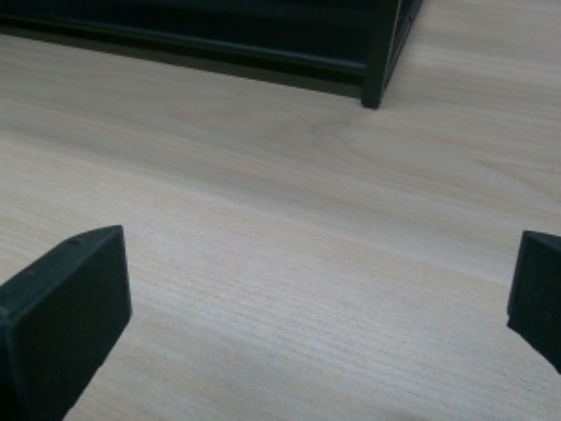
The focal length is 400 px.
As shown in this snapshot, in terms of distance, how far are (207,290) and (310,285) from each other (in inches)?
2.06

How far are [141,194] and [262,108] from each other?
0.12 m

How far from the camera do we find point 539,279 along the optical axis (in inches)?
3.39

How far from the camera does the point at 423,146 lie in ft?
0.94

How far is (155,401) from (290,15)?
344 mm

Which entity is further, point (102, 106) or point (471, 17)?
point (471, 17)

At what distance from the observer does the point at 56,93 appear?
1.111 feet

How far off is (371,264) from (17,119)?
29.1cm

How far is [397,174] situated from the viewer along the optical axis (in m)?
0.27

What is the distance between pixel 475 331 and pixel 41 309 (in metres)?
0.18

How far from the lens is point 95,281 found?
0.08 meters

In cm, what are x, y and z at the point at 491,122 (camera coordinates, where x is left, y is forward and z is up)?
(-16.3, 30.7, 6.7)

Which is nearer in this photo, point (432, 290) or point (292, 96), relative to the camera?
point (432, 290)

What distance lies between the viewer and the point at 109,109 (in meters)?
0.32

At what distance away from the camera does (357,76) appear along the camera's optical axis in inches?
13.68

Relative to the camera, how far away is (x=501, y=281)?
205 mm

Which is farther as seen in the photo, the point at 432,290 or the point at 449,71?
the point at 449,71

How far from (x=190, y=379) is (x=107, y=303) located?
103 mm

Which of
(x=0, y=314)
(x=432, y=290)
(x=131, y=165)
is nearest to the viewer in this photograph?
(x=0, y=314)

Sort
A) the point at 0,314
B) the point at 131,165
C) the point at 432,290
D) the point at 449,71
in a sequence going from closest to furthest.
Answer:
the point at 0,314, the point at 432,290, the point at 131,165, the point at 449,71

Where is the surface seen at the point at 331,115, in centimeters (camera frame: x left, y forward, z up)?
(-4.0, 31.4, 7.4)

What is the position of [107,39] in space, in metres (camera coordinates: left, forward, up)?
(0.177, 0.413, 0.176)

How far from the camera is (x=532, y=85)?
346mm
